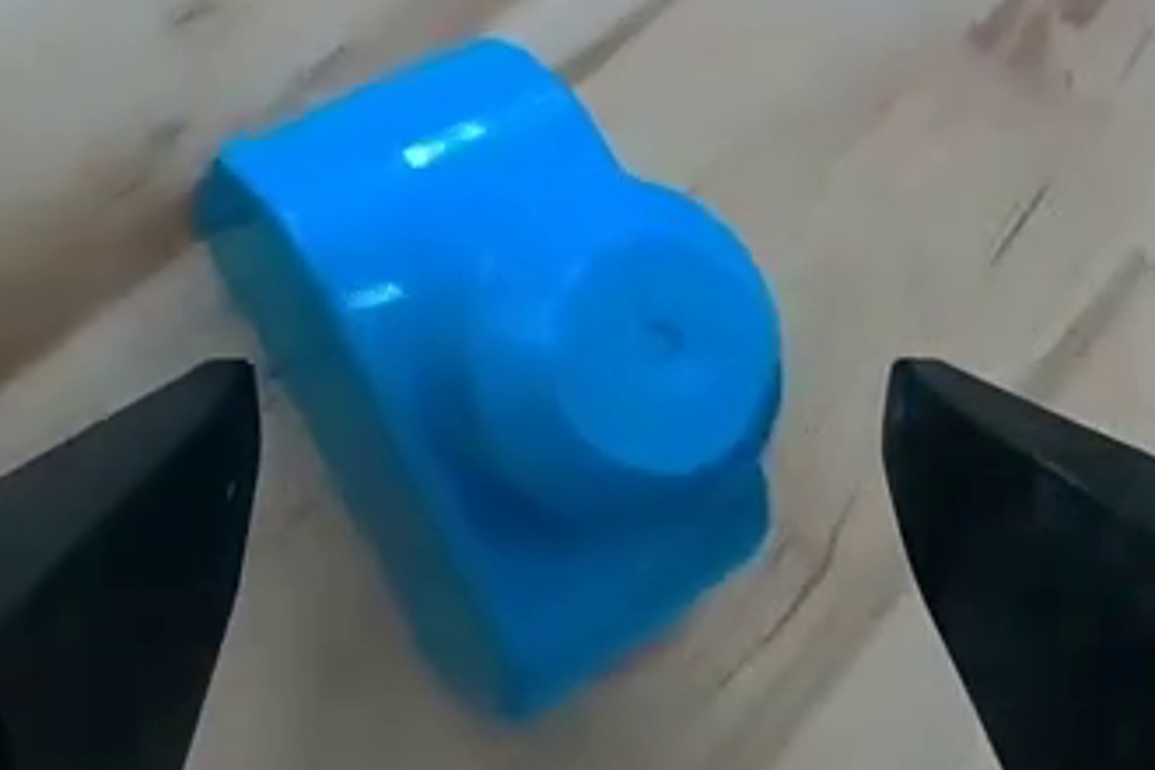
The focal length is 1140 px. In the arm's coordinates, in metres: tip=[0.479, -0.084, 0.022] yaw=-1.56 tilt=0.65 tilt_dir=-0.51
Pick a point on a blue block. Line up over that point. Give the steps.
Blue block: at (509, 369)
Going straight down, the gripper lands at: (584, 417)
Offset right in the image: about -0.016 m
Offset up in the image: about 0.003 m
Image right, in the arm's axes = (cos(yaw), sin(yaw)) = (cos(-1.56), sin(-1.56)) = (0.011, -1.000)
Image up, in the arm's axes = (-sin(yaw), cos(yaw)) = (1.000, 0.011)
Move = offset right * image right + offset up * image up = -0.016 * (0.011, -1.000) + 0.003 * (1.000, 0.011) = (0.003, 0.016) m
Goal = tip + move = (0.479, -0.084) + (0.003, 0.016) = (0.482, -0.068) m
Distance to move = sqrt(0.003^2 + 0.016^2) = 0.016 m
Lined up before moving (within 0.02 m)? 0.016 < 0.02, so yes
